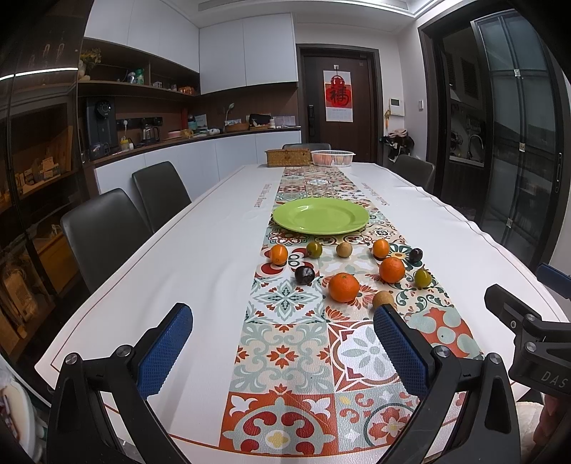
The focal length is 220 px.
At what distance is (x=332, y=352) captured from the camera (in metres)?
0.209

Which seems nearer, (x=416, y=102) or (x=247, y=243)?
(x=247, y=243)

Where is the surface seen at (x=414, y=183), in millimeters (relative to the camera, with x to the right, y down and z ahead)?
(595, -270, 843)

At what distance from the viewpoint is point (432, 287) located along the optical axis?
0.898 feet

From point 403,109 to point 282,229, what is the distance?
8.495ft

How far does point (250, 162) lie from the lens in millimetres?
2167

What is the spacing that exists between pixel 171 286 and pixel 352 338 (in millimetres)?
279

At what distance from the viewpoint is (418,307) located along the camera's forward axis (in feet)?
0.809

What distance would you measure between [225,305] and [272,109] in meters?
2.425

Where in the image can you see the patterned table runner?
[286, 343]

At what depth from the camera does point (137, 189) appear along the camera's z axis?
0.938 metres

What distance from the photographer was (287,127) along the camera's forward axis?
2.070 m

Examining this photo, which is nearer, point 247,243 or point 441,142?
point 247,243

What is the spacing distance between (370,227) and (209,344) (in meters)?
0.401

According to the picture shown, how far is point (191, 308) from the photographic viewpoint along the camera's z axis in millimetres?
277

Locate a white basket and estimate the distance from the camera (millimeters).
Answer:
[333,158], 1181 millimeters

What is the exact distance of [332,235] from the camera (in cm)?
43.8

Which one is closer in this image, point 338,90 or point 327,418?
point 327,418

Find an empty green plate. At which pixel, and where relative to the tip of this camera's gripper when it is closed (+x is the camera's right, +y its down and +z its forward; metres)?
[320, 215], offset (0.091, -0.101, 0.393)

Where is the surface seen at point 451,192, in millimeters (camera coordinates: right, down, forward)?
(1819, -541, 1808)

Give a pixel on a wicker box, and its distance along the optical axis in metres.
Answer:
[287,157], 1.215 metres
